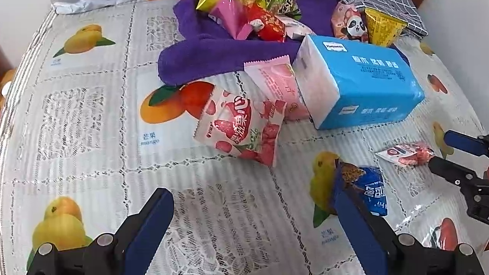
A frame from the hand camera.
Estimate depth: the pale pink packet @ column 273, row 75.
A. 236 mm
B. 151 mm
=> A
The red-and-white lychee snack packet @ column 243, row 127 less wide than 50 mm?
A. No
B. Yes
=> A
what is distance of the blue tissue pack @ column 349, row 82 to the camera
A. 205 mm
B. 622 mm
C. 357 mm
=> A
